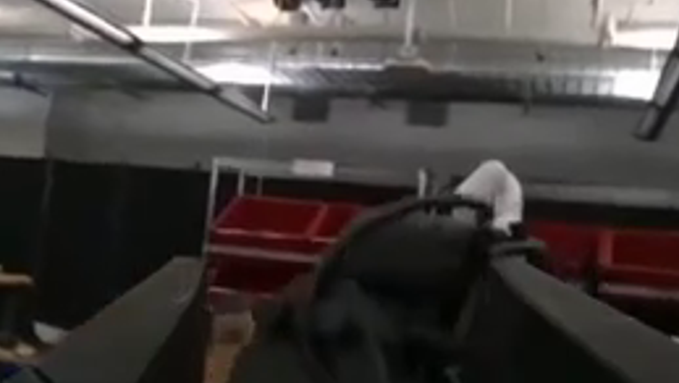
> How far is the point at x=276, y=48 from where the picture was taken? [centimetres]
497
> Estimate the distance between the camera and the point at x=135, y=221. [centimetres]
495
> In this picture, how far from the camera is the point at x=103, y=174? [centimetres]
512
